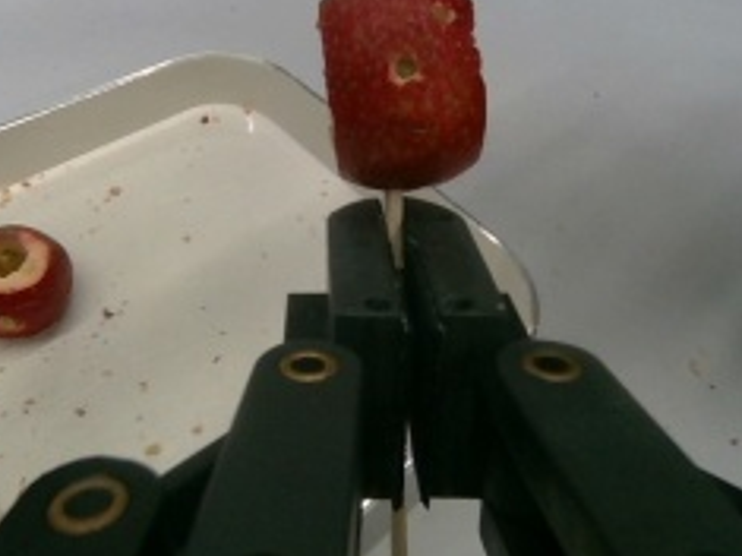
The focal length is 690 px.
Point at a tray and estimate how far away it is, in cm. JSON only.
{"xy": [172, 175], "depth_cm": 22.3}
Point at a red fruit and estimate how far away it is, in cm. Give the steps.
Pixel: (11, 273)
Opposite edges: (9, 225), (9, 336)
Size in the image = 336 - 225 = 111 px
Actual size ≈ 2.8 cm
Distance = focal length × actual size / size in the image = 690 × 2.8 / 111 = 17.4 cm
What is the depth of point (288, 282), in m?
0.20
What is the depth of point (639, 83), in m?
0.31
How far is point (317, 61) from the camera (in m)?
0.28
